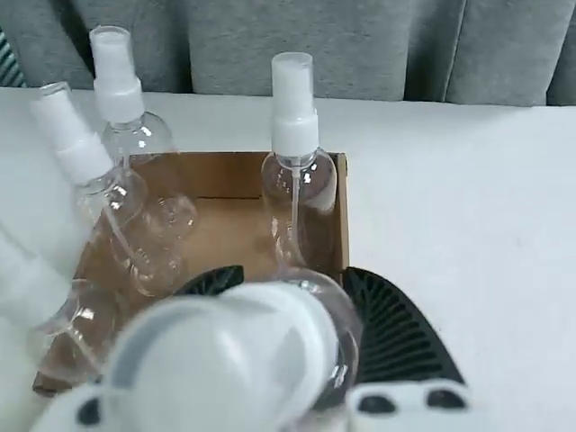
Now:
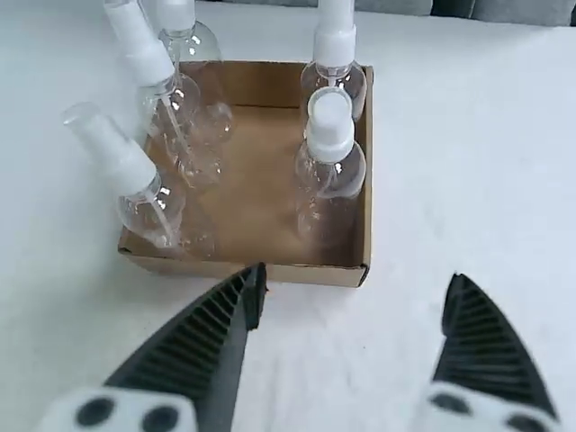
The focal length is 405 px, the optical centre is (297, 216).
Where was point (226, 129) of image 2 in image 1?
[189, 223]
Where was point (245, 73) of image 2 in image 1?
[208, 164]
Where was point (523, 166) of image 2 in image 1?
[521, 253]
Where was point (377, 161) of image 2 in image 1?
[358, 253]
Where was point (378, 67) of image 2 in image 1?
[353, 152]
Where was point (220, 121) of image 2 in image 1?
[182, 215]
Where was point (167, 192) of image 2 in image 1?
[90, 315]
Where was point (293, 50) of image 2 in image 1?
[263, 139]
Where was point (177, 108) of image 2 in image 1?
[118, 208]
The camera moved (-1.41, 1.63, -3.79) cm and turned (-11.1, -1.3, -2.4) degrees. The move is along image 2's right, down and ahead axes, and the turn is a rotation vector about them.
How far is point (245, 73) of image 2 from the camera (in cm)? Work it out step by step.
In image 1: (208, 164)
Lens distortion: small
With the camera's turn undone = (208, 164) rotated by (11.1, 1.3, 2.4) degrees = (218, 78)
Shift in x = 218 - 245 = -27 px
Pixels from centre = 218 - 297 = -79 px
Depth = (focal length * move right - pixels from centre * move ahead) / shift = (405 * (-1.41) - (-79) * (-3.79)) / (-27) = (-571.05 - 299.41) / (-27) = -870.46 / (-27) = 32.2 cm
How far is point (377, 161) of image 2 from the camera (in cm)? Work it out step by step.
In image 1: (358, 253)
Lens distortion: small
With the camera's turn undone = (358, 253) rotated by (11.1, 1.3, 2.4) degrees = (368, 177)
Shift in y = 177 - 161 = 16 px
Pixels from centre = 177 - 216 = -39 px
Depth = (focal length * move down - pixels from centre * move ahead) / shift = (405 * 1.63 - (-39) * (-3.79)) / 16 = (660.15 - 147.81) / 16 = 512.34 / 16 = 32.0 cm
